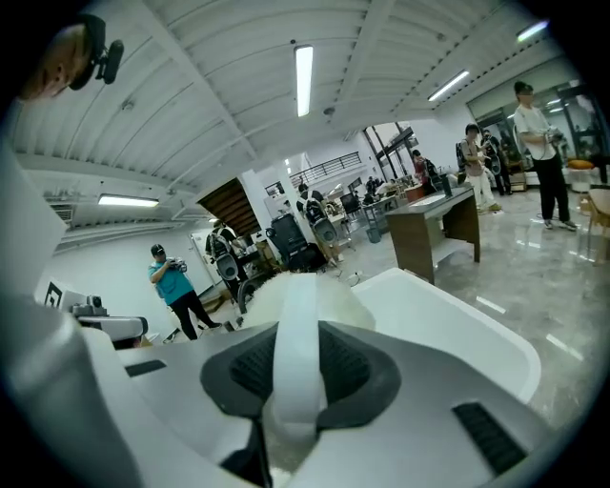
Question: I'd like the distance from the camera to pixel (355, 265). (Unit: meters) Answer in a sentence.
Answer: Pixel (355, 265) is at a depth of 2.25 meters.

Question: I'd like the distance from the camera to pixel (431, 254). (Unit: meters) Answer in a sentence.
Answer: Pixel (431, 254) is at a depth of 0.83 meters.

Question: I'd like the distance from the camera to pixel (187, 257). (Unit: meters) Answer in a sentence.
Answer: Pixel (187, 257) is at a depth of 3.56 meters.

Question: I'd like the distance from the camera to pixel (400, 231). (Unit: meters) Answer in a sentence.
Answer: Pixel (400, 231) is at a depth of 1.07 meters.

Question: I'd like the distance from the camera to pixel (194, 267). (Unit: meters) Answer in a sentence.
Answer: Pixel (194, 267) is at a depth of 3.73 meters.

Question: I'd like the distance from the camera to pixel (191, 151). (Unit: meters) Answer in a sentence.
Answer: Pixel (191, 151) is at a depth of 1.72 meters.

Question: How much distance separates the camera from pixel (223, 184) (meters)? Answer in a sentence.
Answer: Looking through the camera, pixel (223, 184) is about 2.96 meters away.

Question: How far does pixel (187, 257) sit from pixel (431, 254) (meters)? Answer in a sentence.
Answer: Between pixel (431, 254) and pixel (187, 257), the distance is 5.16 meters.

